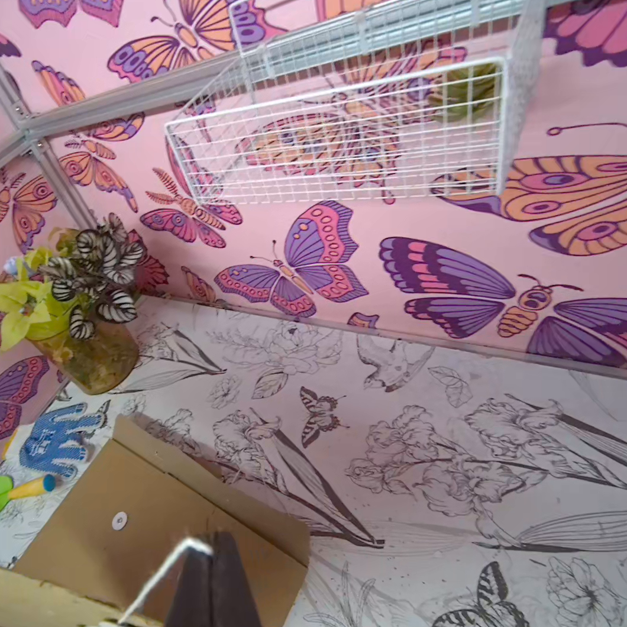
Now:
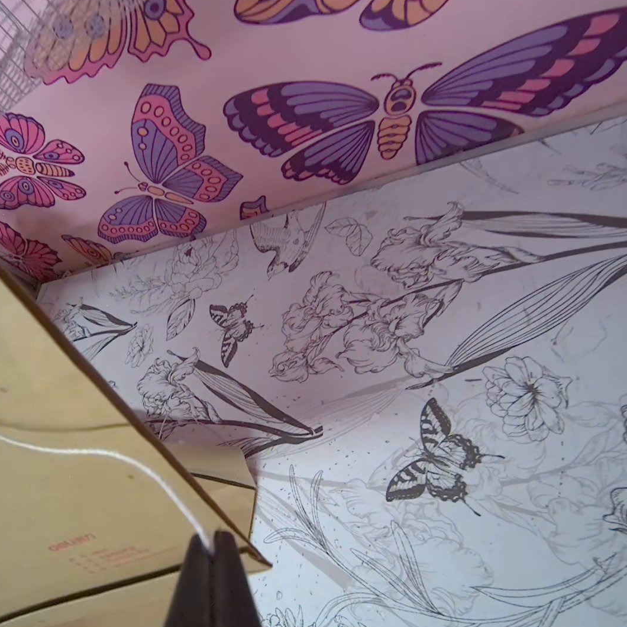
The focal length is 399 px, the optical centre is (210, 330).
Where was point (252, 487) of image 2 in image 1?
[304, 564]
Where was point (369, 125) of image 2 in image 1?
[499, 305]
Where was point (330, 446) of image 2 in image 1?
[388, 561]
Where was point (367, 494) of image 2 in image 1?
[413, 618]
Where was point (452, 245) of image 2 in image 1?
[545, 437]
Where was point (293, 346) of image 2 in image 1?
[373, 458]
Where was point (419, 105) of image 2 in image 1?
[549, 310]
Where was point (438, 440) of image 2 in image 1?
[492, 600]
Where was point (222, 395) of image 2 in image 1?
[294, 470]
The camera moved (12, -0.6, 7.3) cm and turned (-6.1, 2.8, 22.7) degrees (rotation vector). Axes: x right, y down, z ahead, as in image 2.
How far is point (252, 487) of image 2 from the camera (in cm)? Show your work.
Same point in image 1: (304, 564)
Lens distortion: small, but non-square pixels can throw off triangulation
Depth by eye ≈ 40.8 cm
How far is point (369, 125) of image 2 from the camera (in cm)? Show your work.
Same point in image 1: (499, 305)
Lens distortion: small, but non-square pixels can throw off triangulation
Depth by eye ≈ 44.7 cm
